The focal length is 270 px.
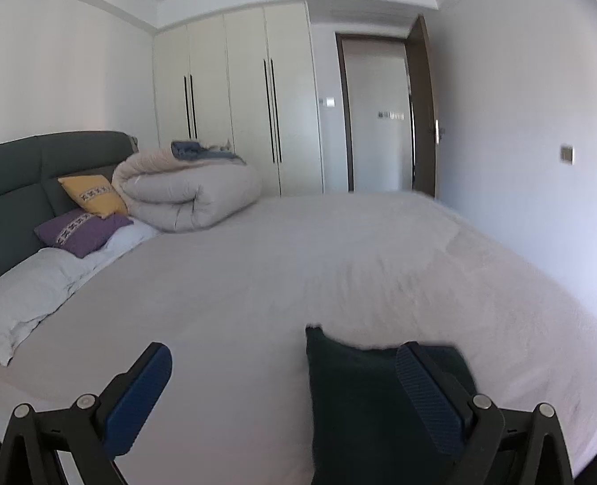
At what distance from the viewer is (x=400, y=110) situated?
3.25 meters

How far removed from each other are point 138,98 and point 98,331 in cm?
293.1

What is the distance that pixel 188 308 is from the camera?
2.032ft

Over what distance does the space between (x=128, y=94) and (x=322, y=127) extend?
87.16 inches

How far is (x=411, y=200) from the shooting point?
1.48 m

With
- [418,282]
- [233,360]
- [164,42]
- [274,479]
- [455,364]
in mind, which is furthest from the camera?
[164,42]

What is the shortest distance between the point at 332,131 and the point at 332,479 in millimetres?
3128

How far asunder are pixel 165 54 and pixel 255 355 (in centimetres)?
356.4

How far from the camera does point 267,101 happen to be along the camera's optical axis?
2.71 m

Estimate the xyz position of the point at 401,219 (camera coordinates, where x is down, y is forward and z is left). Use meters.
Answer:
(-0.109, 1.166, -0.464)

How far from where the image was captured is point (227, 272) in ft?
2.61

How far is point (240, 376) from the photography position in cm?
40.7

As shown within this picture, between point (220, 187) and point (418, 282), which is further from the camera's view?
point (220, 187)

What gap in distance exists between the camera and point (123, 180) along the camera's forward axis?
1.44 meters

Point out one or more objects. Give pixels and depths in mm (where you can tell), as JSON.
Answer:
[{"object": "folded garment", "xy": [353, 422]}, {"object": "bed", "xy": [282, 267], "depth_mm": 806}, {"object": "rolled beige duvet", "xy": [189, 191], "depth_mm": 1282}, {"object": "cream wardrobe", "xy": [237, 103], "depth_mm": 2731}, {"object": "brown-framed door", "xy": [424, 111], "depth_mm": 2370}, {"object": "white pillow", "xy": [38, 284]}]

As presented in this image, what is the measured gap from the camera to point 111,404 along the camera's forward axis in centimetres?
5.6

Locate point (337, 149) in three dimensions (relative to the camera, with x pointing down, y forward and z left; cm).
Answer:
(-108.4, 300.9, -46.2)
